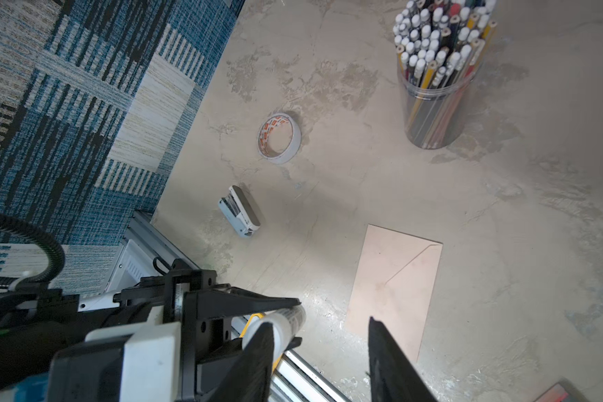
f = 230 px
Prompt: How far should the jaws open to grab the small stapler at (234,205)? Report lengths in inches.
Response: Approx. 2.0 in.

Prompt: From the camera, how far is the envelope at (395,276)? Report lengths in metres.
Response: Approx. 0.356 m.

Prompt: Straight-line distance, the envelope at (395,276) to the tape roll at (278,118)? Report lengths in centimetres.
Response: Approx. 35.1 cm.

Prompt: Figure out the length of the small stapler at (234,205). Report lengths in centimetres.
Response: Approx. 9.6 cm.

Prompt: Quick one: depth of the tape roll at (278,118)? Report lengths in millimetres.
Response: Approx. 472 mm.

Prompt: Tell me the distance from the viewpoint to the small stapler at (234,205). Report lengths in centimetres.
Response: Approx. 46.8 cm.

